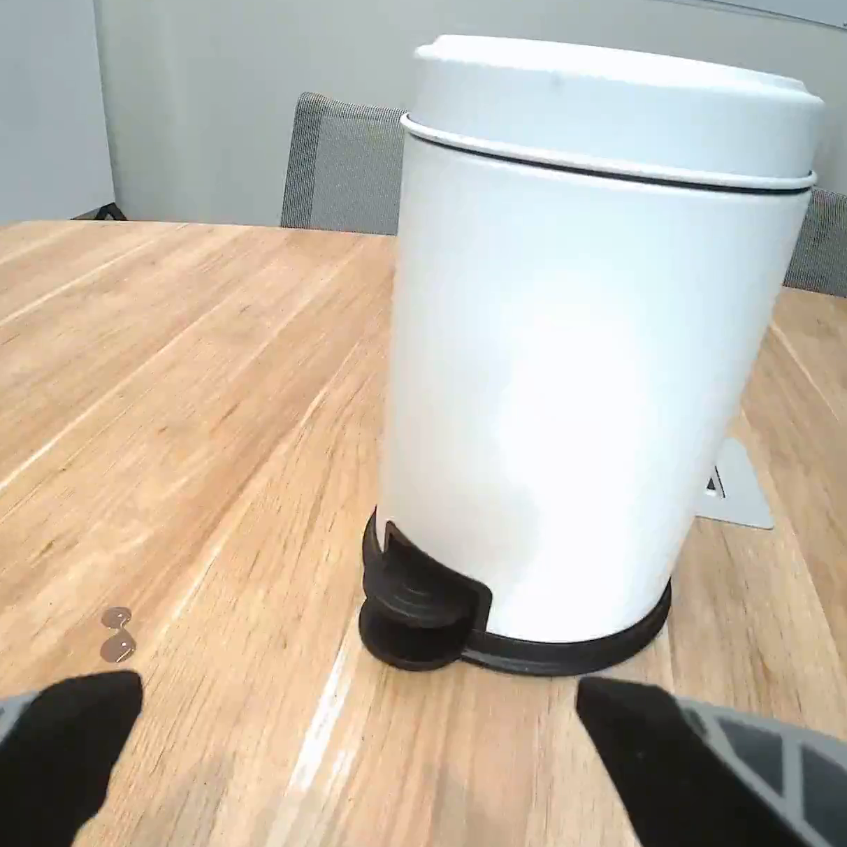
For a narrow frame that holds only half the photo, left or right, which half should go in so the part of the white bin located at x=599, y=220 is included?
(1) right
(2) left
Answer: (1)
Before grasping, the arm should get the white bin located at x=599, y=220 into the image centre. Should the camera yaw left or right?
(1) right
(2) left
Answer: (1)
